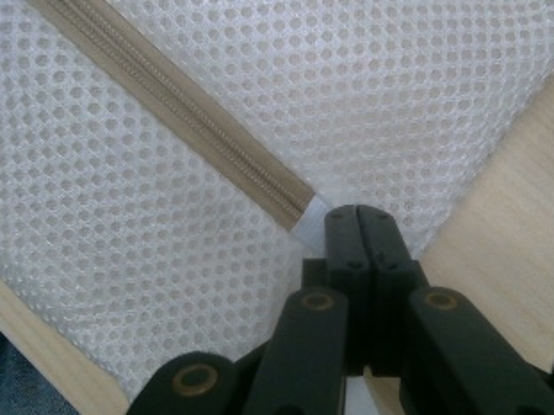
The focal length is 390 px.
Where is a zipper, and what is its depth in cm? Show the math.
Position in the image: (184, 111)
Edges: (171, 129), (206, 91)
Span in pixels = √((206 − 171)² + (129 − 91)²) = 52 px
Real span ≈ 1.5 cm
Depth = focal length × real span / span in pixels = 390 × 1.5 / 52 = 11.2 cm
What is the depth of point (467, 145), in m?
0.107
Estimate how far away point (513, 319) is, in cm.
11.0
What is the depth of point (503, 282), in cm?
11.0
